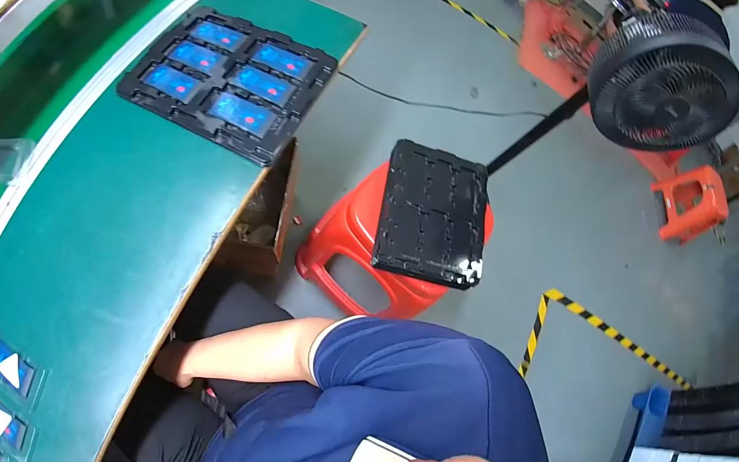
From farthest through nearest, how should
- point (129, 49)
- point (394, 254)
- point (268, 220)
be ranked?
point (268, 220), point (394, 254), point (129, 49)

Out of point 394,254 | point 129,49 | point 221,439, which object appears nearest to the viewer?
point 221,439

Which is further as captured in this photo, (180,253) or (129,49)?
(129,49)

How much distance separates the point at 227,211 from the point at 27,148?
1.132 ft

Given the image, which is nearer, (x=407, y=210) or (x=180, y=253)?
(x=180, y=253)

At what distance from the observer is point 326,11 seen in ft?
1.835

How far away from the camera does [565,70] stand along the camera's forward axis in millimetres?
1901

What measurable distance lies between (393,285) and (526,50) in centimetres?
180.9

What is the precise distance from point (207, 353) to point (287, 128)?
1.081 ft

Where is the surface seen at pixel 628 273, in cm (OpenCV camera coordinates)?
(135.4, 21.6, 155.4)

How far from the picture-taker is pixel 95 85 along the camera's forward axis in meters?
0.405

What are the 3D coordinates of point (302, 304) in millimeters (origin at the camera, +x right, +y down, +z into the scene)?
(-204, 225, 1101)

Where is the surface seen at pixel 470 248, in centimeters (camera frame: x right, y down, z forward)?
(20.8, 3.5, 73.4)

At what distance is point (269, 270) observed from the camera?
1017mm

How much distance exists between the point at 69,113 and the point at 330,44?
0.422 metres

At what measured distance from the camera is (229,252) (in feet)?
3.031

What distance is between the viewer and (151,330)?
36.1 cm

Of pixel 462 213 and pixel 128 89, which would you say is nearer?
pixel 128 89

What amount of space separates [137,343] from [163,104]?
1.045 feet

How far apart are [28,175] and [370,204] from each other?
2.084ft

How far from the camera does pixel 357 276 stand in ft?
3.738

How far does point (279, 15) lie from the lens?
0.526m

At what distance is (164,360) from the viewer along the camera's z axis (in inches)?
19.91
